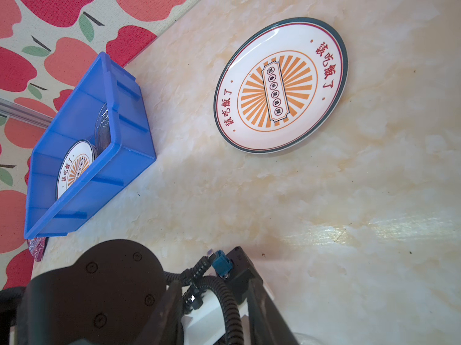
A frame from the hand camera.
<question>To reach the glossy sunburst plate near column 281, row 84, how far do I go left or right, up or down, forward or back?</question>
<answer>right: 9.5 centimeters / up: 6.5 centimeters / forward: 24.1 centimeters</answer>
